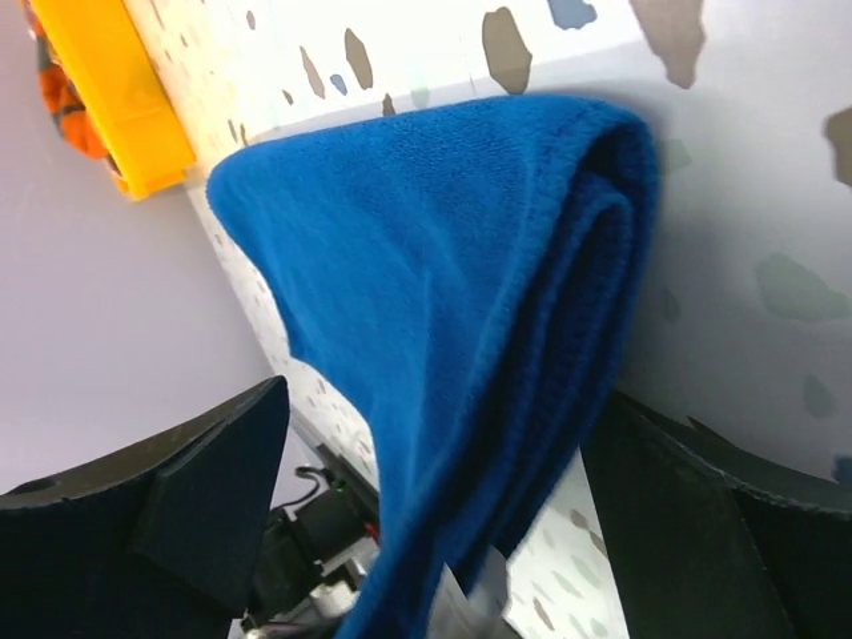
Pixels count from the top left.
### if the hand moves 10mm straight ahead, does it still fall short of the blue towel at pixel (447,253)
Yep.

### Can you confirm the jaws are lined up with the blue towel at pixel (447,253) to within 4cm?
Yep.

